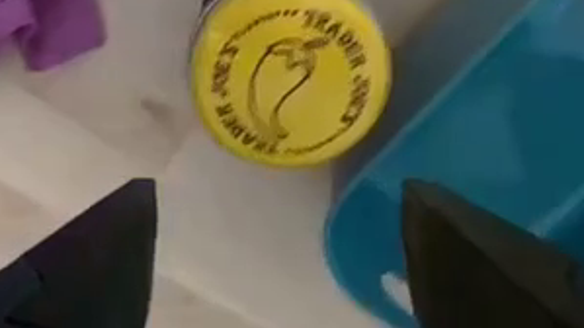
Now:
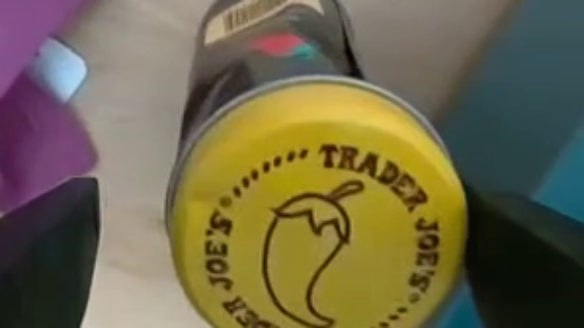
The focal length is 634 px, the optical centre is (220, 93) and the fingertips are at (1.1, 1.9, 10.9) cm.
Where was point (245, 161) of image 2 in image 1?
[256, 10]
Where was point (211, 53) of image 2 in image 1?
out of view
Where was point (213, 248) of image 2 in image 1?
[221, 66]
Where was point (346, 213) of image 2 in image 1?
[313, 59]
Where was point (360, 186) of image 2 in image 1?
[325, 43]
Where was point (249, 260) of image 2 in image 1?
[242, 78]
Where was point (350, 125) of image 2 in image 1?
[327, 2]
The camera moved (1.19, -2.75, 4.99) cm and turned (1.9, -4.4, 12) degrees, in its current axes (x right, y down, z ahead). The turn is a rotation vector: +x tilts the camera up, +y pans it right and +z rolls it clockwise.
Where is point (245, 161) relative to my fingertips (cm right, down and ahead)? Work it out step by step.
Match in image 1: (256, 10)
Lens distortion: small
Corrected for the turn = (256, 10) rotated by (-1.9, 4.4, -12) degrees = (289, 20)
Parallax in y = 20 - 161 = -141 px
Pixels from centre = 20 - 93 = -73 px
Depth = (focal length * move down - pixels from centre * move ahead) / parallax = (634 * (-2.75) - (-73) * 4.99) / (-141) = (-1743.5 - (-364.27)) / (-141) = -1379.23 / (-141) = 9.8 cm
Right of the camera = (x - centre x) * depth / focal length = (245 - 220) * 9.8 / 634 = 0.4 cm
Down from the camera = (y - centre y) * depth / focal length = (161 - 93) * 9.8 / 634 = 1.1 cm
From the fingertips = (right, down, depth) - fingertips = (0.4, 1.1, 9.8) - (1.1, 1.9, 10.9) = (-0.7, -0.8, -1.1) cm
Between the fingers? maybe
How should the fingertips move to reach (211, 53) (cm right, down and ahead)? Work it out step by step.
Match in image 1: out of view, so can't triangulate
Depth by eye ≈ 14.7 cm
Right of the camera = (x - centre x) * depth / focal length = (211 - 220) * 14.7 / 634 = -0.2 cm
Down from the camera = (y - centre y) * depth / focal length = (53 - 93) * 14.7 / 634 = -0.9 cm
From the fingertips = (right, down, depth) - fingertips = (-0.2, -0.9, 14.7) - (1.1, 1.9, 10.9) = (-1.3, -2.8, 3.8) cm
Between the fingers? no
